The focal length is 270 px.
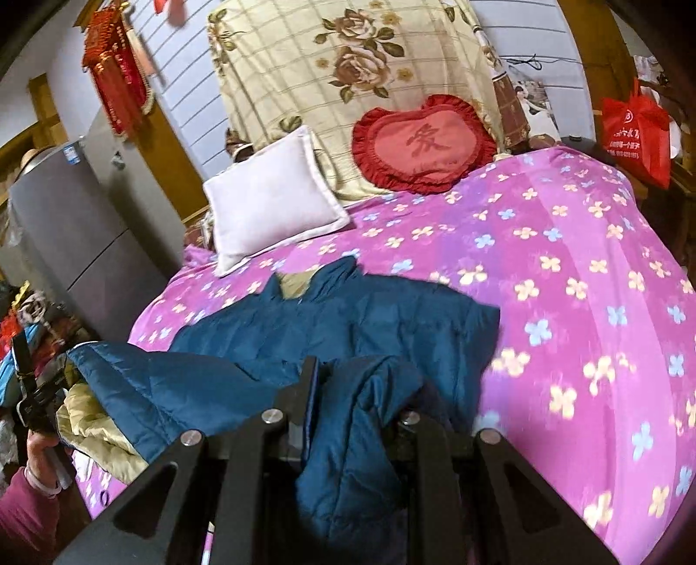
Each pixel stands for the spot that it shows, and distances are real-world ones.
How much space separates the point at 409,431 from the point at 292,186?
0.742 meters

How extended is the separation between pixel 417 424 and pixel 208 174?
140.7cm

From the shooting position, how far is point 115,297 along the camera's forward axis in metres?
1.075

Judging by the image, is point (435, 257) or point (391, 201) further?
point (391, 201)

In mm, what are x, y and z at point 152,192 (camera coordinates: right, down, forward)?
(-1145, -656, 1284)

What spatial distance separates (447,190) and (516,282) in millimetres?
440

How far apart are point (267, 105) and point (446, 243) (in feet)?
2.406

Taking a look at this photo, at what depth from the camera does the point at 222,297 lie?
0.644m

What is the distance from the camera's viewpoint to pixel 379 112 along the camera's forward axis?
27.91 inches

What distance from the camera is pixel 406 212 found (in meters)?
0.672

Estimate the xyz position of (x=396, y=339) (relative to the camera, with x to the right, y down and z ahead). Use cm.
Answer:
(6.0, 4.2, 25.9)

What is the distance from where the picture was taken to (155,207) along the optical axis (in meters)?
1.373

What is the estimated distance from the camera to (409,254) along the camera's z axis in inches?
18.18

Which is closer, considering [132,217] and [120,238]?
[120,238]

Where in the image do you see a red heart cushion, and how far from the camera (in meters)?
(422, 144), 0.670 meters

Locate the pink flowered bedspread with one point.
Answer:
[565, 260]

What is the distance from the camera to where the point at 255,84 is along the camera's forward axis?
64.9cm

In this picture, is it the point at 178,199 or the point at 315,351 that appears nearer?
the point at 315,351

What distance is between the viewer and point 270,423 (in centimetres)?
7.6
